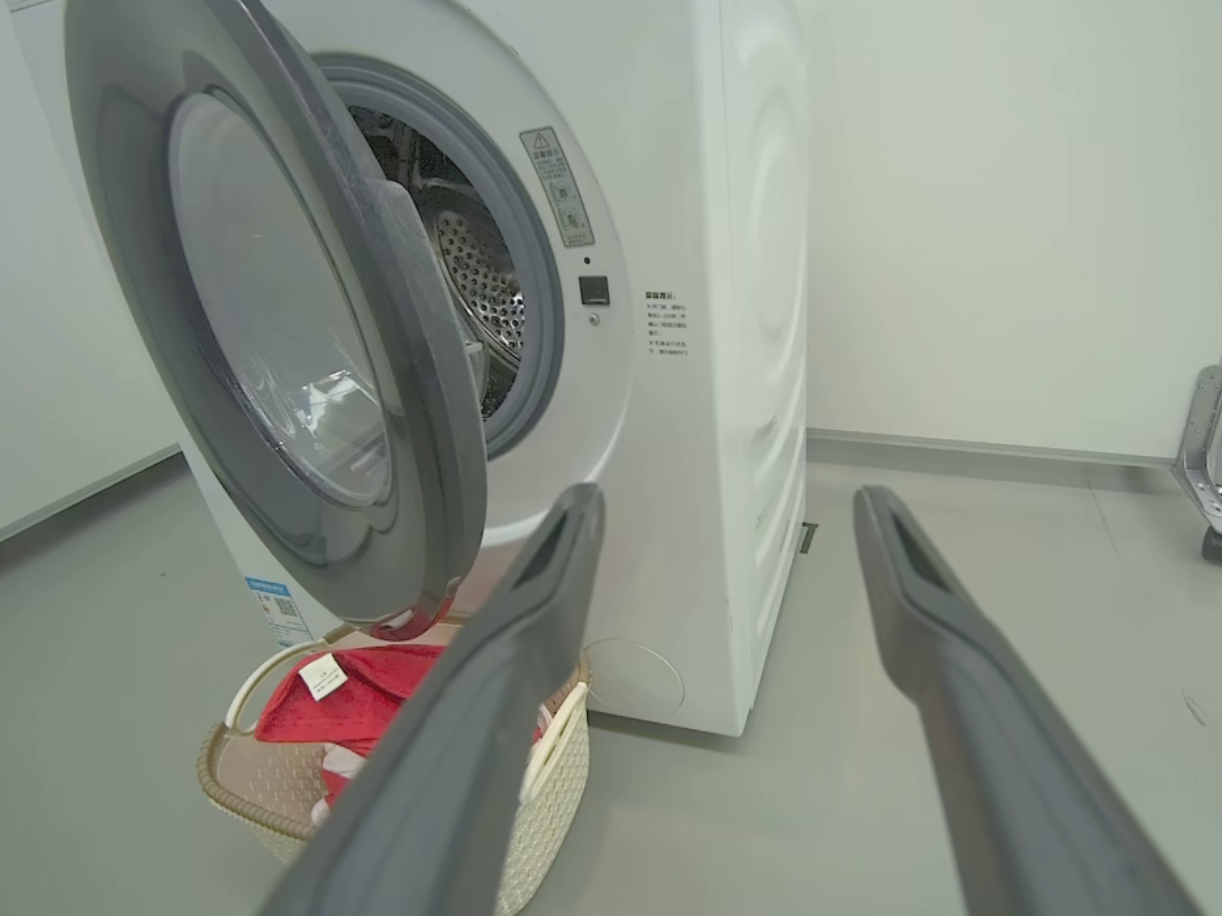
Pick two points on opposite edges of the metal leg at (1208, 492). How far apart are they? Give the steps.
Real span ≈ 24.8 cm
Edges: (1195, 389), (1217, 560)
Span in pixels = √((1217 - 1195)² + (560 - 389)²) = 172 px
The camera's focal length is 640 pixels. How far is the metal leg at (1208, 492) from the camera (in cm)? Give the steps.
Depth = focal length × real span / span in pixels = 640 × 24.8 / 172 = 92.3 cm
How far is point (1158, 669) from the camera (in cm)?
70.6
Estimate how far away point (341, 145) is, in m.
0.290
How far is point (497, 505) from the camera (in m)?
0.600
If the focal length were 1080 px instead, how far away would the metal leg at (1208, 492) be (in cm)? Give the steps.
Depth = focal length × real span / span in pixels = 1080 × 24.8 / 172 = 155.7 cm
